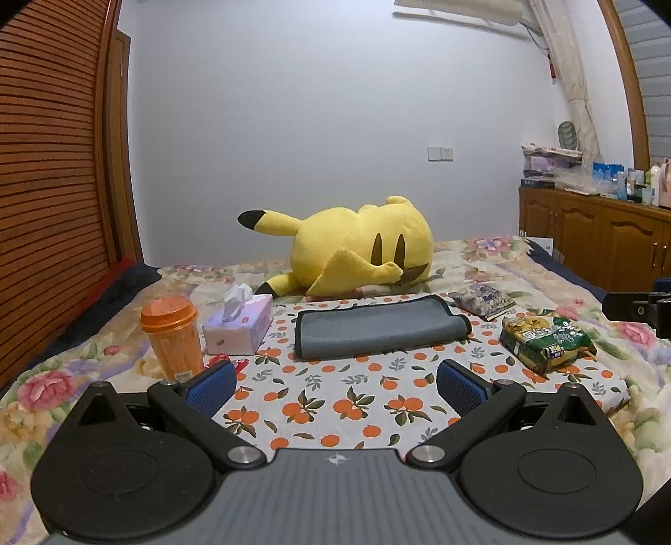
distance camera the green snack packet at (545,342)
about 395 millimeters
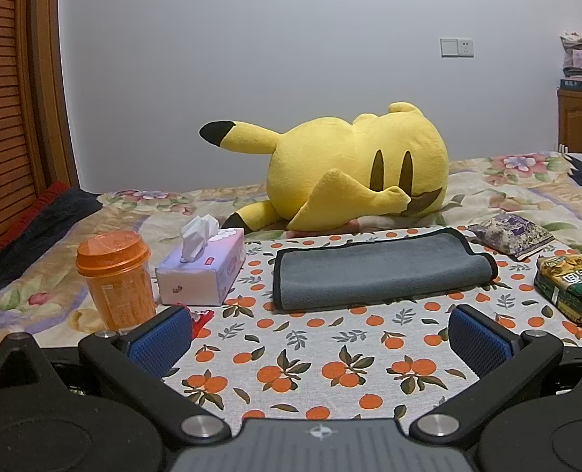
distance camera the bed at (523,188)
about 922 millimeters
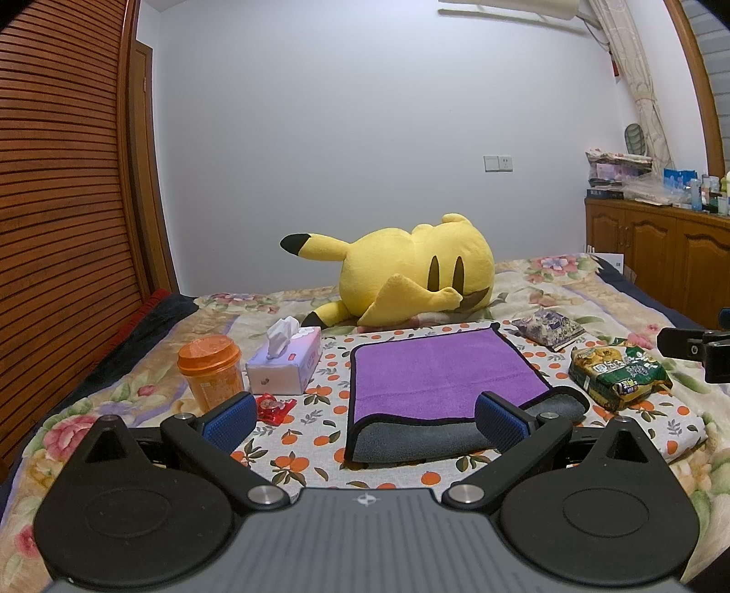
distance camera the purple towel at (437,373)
about 529 millimeters
